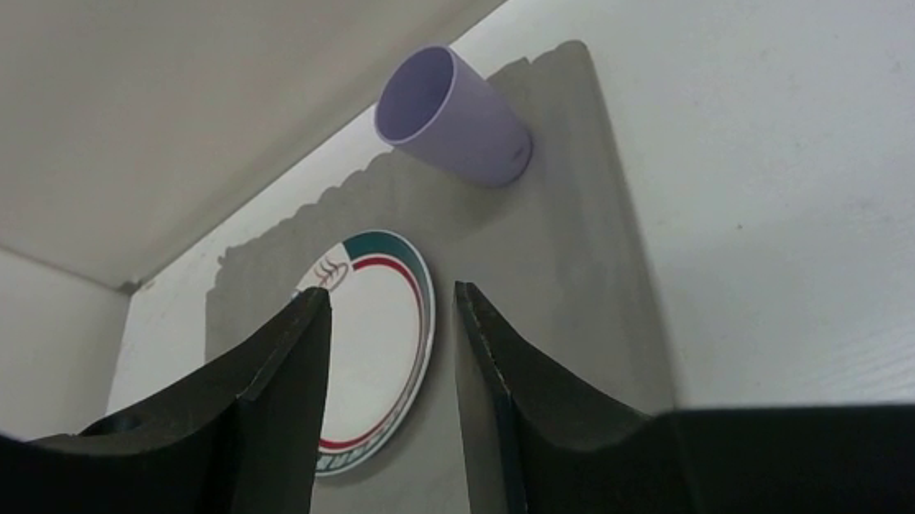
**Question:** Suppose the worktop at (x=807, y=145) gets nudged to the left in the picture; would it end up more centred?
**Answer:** yes

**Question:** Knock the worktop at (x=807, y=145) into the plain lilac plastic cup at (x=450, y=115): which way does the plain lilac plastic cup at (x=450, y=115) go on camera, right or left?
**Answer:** left

